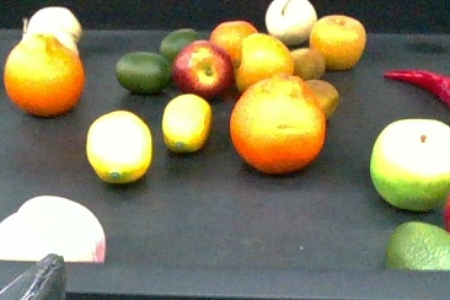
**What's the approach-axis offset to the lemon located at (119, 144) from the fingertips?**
34.6 cm

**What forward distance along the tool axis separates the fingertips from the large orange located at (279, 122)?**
36.0 cm

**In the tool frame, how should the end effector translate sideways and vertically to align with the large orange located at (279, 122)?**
4.8 cm to the right and 13.5 cm down

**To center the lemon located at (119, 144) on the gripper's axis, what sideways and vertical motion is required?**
10.7 cm to the left and 15.2 cm down

